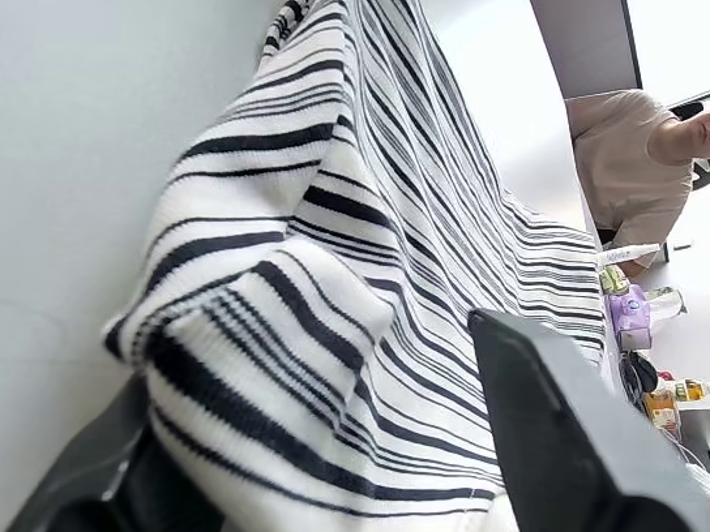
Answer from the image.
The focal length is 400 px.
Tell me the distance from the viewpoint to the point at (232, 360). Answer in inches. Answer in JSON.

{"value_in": 2.3}

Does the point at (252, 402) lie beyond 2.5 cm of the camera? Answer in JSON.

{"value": true}

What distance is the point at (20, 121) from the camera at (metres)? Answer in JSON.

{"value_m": 0.078}

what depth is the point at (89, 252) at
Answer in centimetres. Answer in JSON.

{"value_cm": 8.0}

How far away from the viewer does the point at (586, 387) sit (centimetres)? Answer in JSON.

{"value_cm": 6.1}

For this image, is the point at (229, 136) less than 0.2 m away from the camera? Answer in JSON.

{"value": true}

